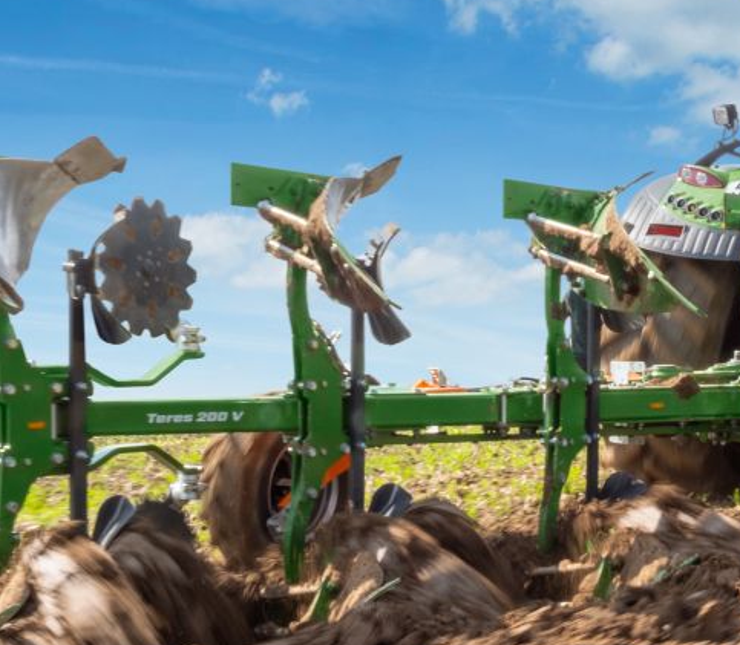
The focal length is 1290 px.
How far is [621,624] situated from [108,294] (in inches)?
67.8

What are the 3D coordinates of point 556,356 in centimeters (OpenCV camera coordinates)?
(70, 13, 479)

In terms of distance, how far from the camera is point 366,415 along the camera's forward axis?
4.35m

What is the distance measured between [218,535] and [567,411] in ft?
4.54

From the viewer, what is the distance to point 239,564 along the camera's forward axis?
470cm

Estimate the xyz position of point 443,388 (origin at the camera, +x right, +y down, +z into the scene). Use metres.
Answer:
(0.30, 0.26, 5.16)

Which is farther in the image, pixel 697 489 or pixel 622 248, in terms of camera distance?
pixel 697 489

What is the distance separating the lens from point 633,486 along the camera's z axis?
5041mm

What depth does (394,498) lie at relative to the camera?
4.55 metres

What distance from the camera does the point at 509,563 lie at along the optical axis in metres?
4.45

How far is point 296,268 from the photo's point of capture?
429cm

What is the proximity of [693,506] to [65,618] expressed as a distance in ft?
7.82

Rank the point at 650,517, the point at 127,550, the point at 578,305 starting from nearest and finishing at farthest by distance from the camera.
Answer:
the point at 127,550 < the point at 650,517 < the point at 578,305

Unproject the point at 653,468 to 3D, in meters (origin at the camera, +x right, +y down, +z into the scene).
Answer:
(1.50, 0.77, 6.72)

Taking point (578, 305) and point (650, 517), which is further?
point (578, 305)

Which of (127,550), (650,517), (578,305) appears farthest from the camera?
(578,305)

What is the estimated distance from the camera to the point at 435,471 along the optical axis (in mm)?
8442

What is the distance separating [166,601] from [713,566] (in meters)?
1.72

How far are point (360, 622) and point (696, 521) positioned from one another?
1.63 m

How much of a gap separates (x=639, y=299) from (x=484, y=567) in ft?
4.23

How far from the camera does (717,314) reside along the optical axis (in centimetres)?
643

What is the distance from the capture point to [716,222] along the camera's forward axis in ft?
20.9

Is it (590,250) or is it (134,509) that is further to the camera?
(590,250)
